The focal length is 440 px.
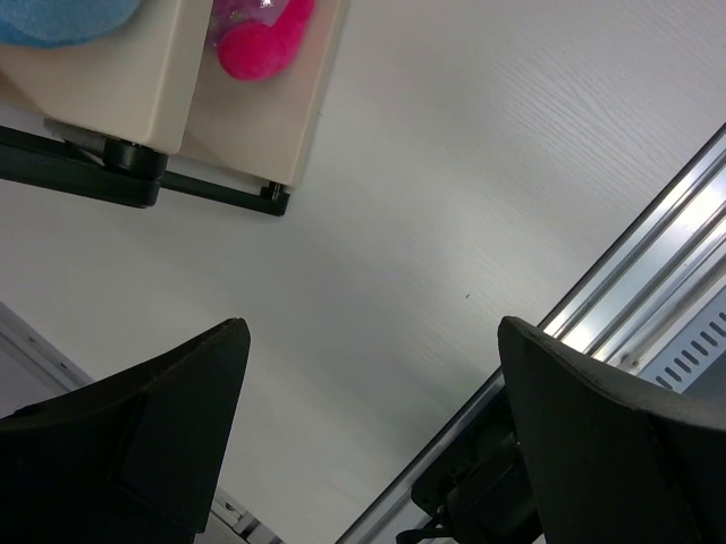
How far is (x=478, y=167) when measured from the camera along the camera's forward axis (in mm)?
387

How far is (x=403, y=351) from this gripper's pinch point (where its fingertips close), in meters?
0.269

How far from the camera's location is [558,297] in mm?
392

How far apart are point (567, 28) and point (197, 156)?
13.22 inches

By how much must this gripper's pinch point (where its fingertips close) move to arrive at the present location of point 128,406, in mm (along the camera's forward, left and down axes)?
(-71, 44, 5)

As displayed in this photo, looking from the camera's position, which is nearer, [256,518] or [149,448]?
[149,448]

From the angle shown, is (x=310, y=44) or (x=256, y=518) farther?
(x=256, y=518)

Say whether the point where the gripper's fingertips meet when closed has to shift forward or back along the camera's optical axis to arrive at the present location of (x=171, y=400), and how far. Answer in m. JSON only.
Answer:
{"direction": "back", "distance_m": 0.055}

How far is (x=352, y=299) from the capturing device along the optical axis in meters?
0.411

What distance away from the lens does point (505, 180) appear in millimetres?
386

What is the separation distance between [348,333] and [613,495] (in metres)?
0.343

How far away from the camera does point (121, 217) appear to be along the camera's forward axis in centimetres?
42.6

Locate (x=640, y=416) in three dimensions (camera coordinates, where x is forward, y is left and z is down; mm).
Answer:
(69, -43, 23)

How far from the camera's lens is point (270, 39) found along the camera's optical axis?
320 mm

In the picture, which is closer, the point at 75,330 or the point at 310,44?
the point at 310,44

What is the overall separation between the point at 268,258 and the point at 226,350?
0.967 feet

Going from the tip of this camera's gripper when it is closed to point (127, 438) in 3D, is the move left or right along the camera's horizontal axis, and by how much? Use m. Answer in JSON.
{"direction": "left", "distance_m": 0.044}

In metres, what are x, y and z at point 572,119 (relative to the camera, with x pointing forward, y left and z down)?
(0.375, -0.174, -0.131)

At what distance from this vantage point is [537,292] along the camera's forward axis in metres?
0.393

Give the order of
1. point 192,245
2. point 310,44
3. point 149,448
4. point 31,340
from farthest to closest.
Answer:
point 31,340 → point 192,245 → point 310,44 → point 149,448

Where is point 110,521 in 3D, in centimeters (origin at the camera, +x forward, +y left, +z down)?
(7.5, 4.4, 4.3)

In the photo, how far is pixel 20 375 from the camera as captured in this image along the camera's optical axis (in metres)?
0.461

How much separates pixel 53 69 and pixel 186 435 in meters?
0.170

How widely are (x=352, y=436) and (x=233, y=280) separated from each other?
0.617 feet

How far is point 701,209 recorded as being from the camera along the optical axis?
37.2 centimetres

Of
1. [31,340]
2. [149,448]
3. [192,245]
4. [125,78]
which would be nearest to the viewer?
[149,448]

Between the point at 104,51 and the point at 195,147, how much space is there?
220 millimetres
